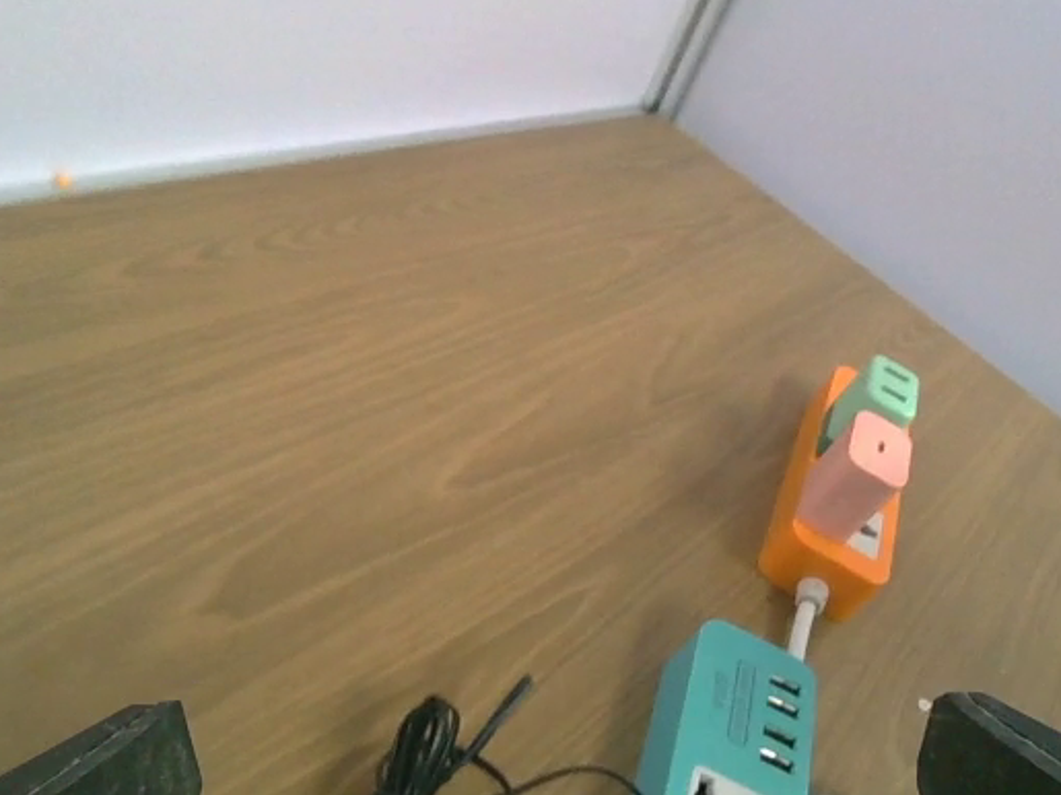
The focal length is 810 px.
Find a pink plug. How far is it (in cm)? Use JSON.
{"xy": [864, 468], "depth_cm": 33.0}
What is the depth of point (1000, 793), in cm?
7.8
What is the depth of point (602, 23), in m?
0.629
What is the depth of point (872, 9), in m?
0.618
